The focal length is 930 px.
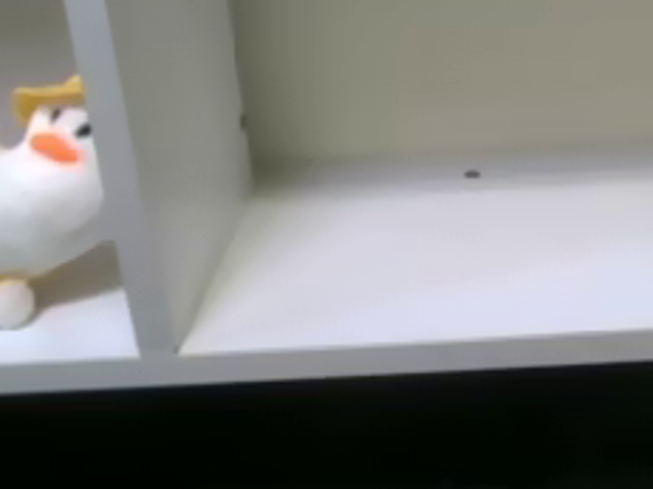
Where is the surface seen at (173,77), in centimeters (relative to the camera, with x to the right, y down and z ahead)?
(-5.4, -6.0, 34.7)

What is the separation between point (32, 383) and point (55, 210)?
0.200 ft

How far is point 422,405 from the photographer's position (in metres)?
0.408

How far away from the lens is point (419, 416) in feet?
1.355

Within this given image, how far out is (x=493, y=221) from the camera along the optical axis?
0.400 metres

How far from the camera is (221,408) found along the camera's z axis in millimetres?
431

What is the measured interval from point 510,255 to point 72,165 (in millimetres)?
169

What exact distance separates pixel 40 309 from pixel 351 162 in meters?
0.185

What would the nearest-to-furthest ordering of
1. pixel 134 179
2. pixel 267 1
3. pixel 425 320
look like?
pixel 134 179 → pixel 425 320 → pixel 267 1

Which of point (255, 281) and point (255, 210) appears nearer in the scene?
point (255, 281)

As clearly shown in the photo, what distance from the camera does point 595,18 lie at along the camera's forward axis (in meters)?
0.452

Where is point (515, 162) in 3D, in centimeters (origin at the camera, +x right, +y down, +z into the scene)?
(9.6, -4.1, 46.2)

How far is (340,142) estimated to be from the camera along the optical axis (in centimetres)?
48.4

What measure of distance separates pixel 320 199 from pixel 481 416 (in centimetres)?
12.7

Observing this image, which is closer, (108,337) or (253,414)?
(108,337)

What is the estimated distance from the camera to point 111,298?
360 mm

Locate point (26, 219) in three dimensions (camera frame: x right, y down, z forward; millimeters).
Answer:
(-104, -8, 336)

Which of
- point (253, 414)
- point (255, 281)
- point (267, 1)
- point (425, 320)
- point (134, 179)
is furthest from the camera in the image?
point (267, 1)

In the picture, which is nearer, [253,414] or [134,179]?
[134,179]

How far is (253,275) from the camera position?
0.374 metres

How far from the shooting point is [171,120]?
1.110 feet

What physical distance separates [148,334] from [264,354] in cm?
4.0

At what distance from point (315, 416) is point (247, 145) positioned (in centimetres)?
13.6
